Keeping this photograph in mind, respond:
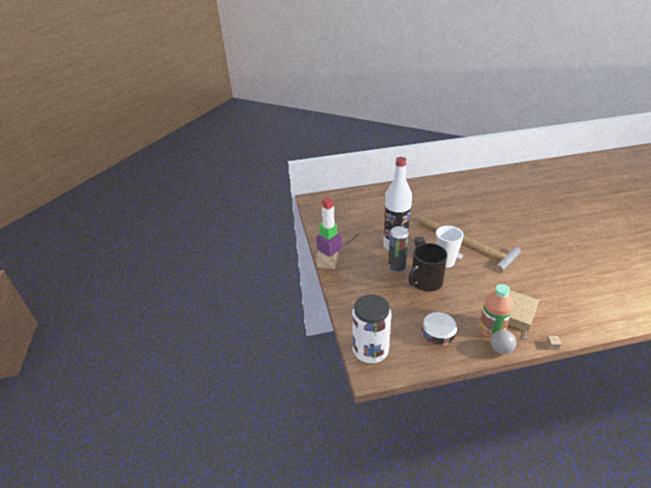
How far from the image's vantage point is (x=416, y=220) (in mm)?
1544

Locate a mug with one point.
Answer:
(425, 271)

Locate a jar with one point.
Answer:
(371, 328)

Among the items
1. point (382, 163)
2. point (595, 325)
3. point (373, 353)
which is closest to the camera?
point (373, 353)

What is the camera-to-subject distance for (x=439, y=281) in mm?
1258

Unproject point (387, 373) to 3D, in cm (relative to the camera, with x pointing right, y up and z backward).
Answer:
(14.5, -30.3, -106.9)

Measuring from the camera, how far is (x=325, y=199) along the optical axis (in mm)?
1251

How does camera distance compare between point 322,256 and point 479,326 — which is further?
point 322,256

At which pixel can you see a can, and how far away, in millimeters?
(439, 328), 1122 millimeters

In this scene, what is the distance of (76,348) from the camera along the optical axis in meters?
2.199

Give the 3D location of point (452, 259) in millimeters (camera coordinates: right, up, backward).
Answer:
(373, -44, -1329)

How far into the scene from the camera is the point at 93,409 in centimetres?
193.4

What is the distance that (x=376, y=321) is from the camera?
3.291 ft

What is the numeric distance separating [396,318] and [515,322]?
11.74 inches

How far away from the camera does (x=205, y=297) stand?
243.1 cm

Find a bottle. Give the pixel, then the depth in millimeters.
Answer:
(496,311), 1077 millimeters

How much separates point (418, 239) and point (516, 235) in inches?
12.73

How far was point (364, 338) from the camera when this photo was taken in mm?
1037

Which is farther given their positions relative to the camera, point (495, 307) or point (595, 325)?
point (595, 325)

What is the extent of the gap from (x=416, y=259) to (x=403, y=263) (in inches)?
3.59

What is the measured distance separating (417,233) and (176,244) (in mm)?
1795
